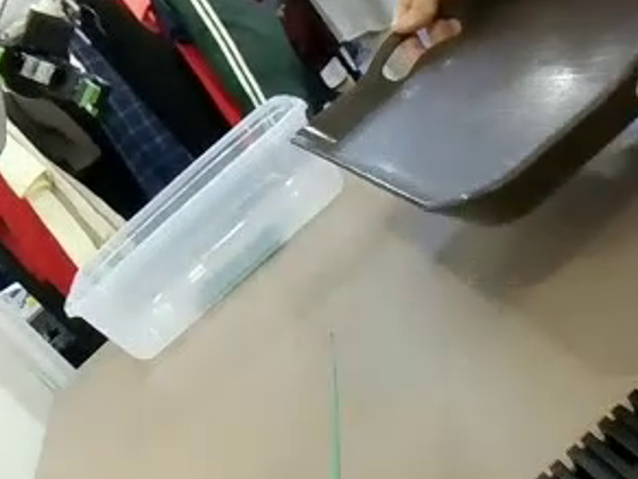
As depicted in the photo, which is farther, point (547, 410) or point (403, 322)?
point (403, 322)

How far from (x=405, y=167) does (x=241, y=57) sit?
1402 millimetres

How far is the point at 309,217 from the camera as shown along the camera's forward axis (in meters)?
0.822

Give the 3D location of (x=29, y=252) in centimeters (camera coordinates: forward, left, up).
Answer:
(212.0, 81.0, -2.3)

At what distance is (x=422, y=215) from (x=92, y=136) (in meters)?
1.499

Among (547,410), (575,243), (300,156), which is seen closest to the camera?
(547,410)

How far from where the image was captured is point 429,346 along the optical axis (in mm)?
458

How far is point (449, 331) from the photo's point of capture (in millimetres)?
458

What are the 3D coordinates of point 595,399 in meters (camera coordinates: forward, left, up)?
(0.323, -0.120, -0.067)

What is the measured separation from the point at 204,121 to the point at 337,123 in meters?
1.302

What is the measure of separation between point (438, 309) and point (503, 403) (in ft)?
0.426

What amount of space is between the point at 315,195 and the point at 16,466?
150.4 cm

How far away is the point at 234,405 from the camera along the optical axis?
1.910ft

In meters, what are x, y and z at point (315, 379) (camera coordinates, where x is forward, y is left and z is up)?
(0.528, 0.002, -0.094)

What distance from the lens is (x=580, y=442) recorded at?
1.008 feet

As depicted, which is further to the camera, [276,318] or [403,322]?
[276,318]

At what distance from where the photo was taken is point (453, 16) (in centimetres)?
67.3

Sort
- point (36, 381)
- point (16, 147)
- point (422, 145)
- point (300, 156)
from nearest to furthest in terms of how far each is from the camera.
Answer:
point (422, 145) → point (300, 156) → point (16, 147) → point (36, 381)

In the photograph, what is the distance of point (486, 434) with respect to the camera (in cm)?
35.5

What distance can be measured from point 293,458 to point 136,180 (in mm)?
1612

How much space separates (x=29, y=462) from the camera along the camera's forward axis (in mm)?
1948

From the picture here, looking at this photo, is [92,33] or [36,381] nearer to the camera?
[92,33]

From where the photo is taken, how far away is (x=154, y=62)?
6.164 ft
